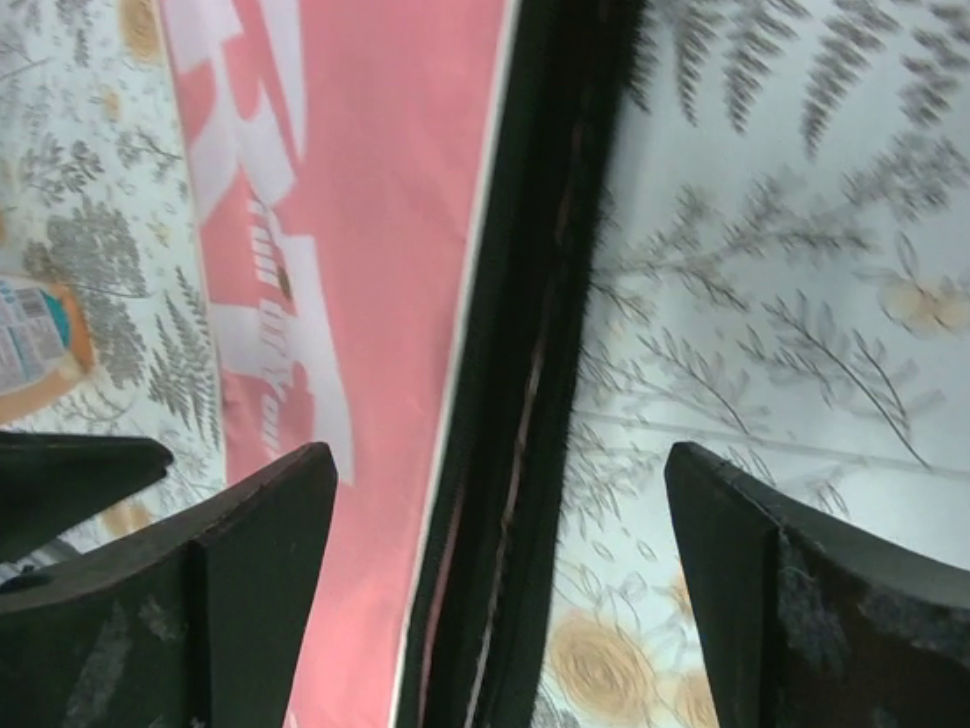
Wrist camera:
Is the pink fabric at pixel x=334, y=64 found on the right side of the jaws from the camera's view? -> no
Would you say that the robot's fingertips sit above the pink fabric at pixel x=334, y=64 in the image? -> no
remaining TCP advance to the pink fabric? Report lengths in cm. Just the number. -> 11
